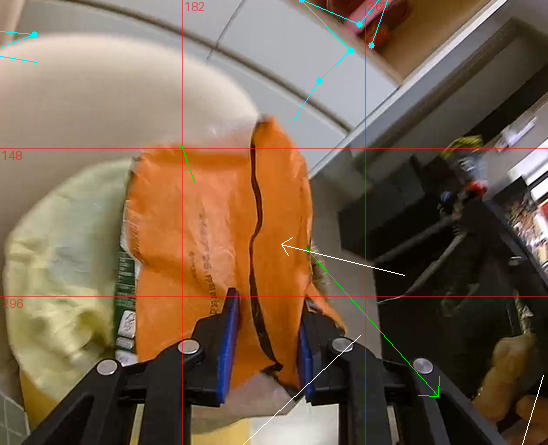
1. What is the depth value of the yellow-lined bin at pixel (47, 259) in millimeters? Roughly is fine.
108
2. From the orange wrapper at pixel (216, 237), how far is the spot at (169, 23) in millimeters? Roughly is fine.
610
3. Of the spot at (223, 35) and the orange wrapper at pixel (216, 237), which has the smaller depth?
orange wrapper at pixel (216, 237)
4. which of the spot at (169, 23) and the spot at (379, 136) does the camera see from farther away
spot at (379, 136)
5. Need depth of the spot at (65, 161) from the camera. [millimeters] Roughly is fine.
157
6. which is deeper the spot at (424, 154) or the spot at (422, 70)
spot at (424, 154)
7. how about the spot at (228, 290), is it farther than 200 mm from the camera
No.
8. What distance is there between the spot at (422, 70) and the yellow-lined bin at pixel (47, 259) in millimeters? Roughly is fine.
751
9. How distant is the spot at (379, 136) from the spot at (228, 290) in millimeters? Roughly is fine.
2514
